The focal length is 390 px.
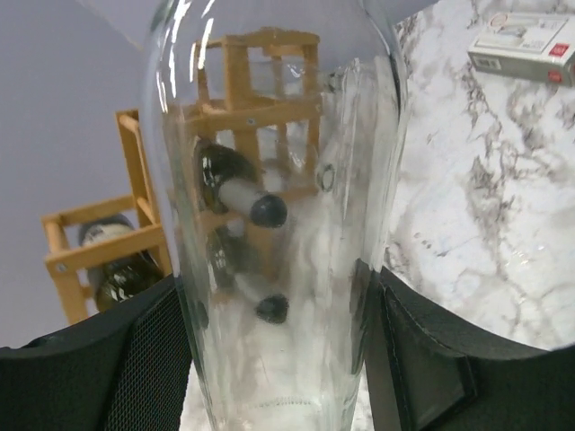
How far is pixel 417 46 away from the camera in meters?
0.537

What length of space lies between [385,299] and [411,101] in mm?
443

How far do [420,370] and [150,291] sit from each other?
0.073 meters

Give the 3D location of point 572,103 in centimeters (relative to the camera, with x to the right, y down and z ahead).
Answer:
(26.5, -10.4, 35.1)

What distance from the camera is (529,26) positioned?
380 millimetres

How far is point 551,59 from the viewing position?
0.350 m

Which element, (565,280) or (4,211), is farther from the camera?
(4,211)

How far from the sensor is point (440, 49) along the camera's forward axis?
50.3 cm

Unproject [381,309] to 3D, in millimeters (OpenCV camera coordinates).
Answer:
(27, 27, 111)

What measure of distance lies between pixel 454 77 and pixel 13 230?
0.610m

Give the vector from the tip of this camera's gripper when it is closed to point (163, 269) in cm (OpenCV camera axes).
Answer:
(-13.4, 4.0, 28.5)

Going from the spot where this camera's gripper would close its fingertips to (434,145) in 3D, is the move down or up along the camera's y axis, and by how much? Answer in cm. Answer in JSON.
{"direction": "up", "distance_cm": 10.0}

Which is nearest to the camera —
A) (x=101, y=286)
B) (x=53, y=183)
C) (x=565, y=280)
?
(x=565, y=280)

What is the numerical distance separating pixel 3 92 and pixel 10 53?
66mm

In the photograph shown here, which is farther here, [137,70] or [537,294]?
[137,70]

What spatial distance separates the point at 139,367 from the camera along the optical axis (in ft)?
0.289

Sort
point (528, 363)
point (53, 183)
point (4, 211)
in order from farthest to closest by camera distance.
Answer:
point (53, 183), point (4, 211), point (528, 363)

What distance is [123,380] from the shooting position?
0.080 meters

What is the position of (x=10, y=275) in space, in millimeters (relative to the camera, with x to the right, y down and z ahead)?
(-368, 80, 523)

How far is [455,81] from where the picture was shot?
46.0 cm

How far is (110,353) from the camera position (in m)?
0.075

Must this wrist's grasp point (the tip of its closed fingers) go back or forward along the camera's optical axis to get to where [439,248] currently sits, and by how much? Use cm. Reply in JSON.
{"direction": "forward", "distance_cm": 22.5}

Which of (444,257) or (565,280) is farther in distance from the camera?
(444,257)

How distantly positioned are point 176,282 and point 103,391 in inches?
1.89

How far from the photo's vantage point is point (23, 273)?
53.5 cm

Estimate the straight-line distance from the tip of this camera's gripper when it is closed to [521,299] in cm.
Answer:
25.1

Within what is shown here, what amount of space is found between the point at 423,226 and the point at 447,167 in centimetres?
7.2
